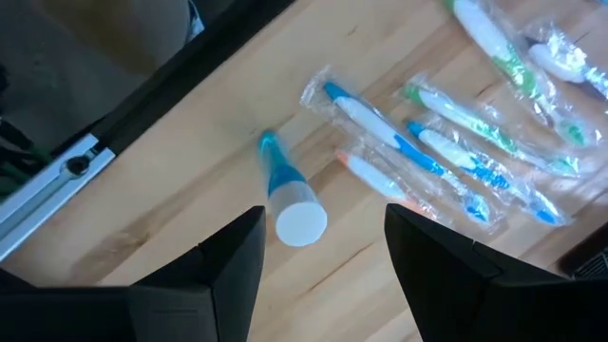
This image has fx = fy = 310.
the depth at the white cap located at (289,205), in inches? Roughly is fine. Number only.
5

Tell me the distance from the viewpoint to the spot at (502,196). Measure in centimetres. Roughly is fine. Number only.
27

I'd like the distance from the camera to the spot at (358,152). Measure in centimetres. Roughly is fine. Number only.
23

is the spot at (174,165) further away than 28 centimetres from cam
No.

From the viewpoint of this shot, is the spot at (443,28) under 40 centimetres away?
Yes.

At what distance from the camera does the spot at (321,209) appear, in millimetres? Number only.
126

